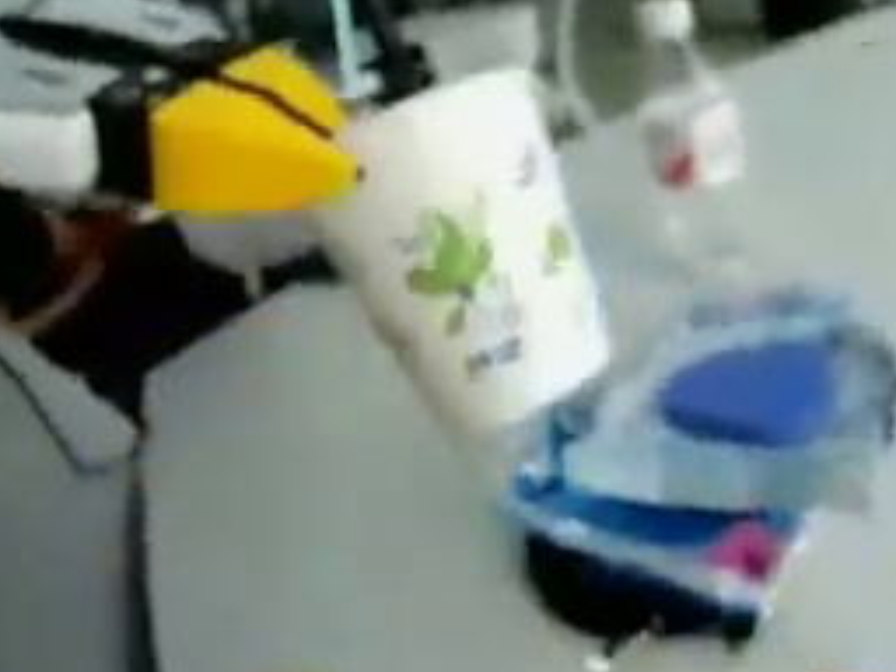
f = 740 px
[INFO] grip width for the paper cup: 0.056 m.
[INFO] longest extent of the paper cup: 0.082 m.
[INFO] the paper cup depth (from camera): 0.169 m.
